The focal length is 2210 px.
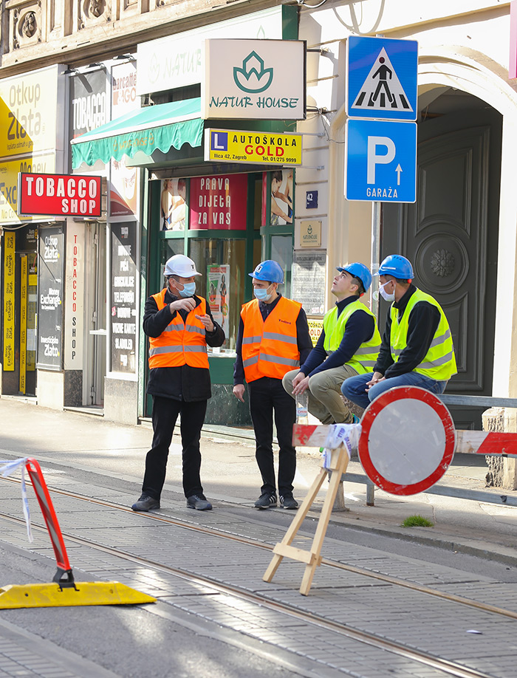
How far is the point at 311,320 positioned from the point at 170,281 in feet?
25.1

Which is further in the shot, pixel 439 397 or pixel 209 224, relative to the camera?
pixel 209 224

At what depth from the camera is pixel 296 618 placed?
1113 centimetres

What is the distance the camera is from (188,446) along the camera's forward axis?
698 inches

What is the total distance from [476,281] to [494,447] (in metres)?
10.6

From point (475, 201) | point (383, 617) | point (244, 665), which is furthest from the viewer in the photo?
point (475, 201)

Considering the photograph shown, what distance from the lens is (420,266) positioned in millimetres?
25078

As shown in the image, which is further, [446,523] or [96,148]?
[96,148]

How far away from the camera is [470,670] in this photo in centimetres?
961

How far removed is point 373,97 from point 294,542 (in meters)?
4.25

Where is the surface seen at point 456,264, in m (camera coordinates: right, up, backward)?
(2.23, 0.84, -24.84)

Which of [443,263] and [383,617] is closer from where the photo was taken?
[383,617]

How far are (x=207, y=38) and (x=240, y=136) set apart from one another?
3197 millimetres

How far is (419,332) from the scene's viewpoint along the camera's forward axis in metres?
15.7

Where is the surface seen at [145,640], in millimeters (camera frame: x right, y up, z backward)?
(-515, -1378, -10086)

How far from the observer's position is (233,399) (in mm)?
27672

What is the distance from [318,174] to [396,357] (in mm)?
8751

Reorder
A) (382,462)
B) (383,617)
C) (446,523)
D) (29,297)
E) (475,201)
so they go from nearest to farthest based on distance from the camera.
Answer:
(383,617), (382,462), (446,523), (475,201), (29,297)

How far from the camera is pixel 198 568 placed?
13172 millimetres

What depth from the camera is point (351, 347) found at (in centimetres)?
1705

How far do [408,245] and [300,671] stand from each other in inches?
625

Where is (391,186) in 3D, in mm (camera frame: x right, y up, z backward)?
(1068, 1222, -17687)

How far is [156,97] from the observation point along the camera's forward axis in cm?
2950
